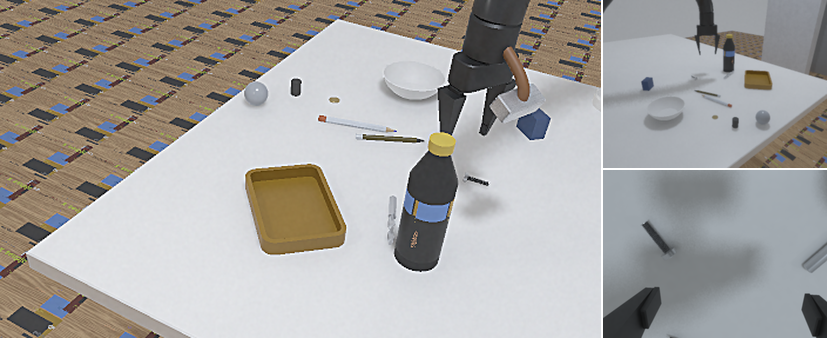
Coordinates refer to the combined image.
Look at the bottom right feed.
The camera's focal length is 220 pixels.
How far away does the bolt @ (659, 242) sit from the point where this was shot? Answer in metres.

About 0.201 m.

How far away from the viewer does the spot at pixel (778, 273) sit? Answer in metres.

0.214 m or so.

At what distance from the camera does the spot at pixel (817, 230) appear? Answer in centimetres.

Estimated at 19.2 cm.

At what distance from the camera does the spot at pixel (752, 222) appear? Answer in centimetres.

Close to 19.5 cm.

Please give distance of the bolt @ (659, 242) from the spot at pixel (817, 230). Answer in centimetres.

Estimated: 14.4 cm.

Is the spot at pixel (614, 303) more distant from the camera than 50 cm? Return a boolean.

false

